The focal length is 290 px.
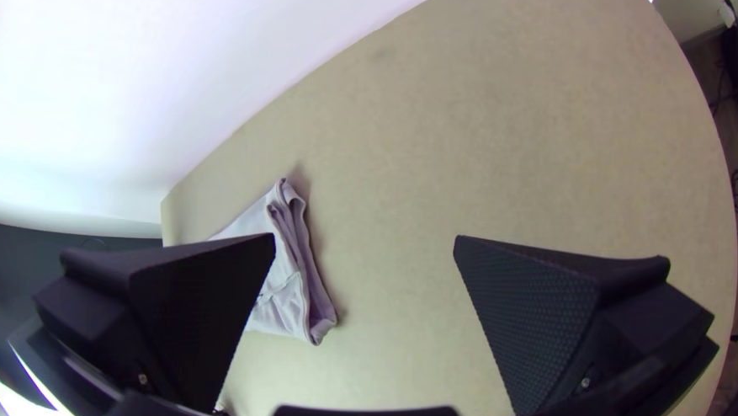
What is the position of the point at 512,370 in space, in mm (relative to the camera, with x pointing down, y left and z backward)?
(50, -42, -69)

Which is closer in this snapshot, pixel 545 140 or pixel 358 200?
pixel 545 140

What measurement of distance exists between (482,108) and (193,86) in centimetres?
40.4

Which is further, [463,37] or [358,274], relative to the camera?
[358,274]

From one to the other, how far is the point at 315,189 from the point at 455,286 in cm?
20.4

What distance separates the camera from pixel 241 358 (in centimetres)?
48.1

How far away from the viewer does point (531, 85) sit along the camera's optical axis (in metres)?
0.21

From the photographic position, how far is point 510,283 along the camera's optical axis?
72 millimetres

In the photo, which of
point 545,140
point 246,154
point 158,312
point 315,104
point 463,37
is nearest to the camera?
point 158,312

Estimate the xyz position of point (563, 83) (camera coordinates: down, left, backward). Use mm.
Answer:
(-101, -171, -192)

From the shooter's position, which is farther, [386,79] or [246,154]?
[246,154]

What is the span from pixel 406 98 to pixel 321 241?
194 mm

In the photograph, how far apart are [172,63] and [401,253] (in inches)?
15.33

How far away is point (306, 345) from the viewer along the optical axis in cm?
36.9

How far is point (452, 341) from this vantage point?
0.26 meters

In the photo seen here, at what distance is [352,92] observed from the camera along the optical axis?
0.33 metres

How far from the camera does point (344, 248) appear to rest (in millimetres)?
330

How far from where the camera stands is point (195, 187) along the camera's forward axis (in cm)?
59.6

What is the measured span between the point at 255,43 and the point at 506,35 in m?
0.30

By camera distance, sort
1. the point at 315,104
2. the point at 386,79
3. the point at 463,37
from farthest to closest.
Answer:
the point at 315,104 > the point at 386,79 > the point at 463,37

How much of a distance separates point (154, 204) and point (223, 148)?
561 millimetres

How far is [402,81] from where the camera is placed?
286 millimetres

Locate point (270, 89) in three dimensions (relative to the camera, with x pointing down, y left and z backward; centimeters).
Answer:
(-18.2, 15.5, -40.7)
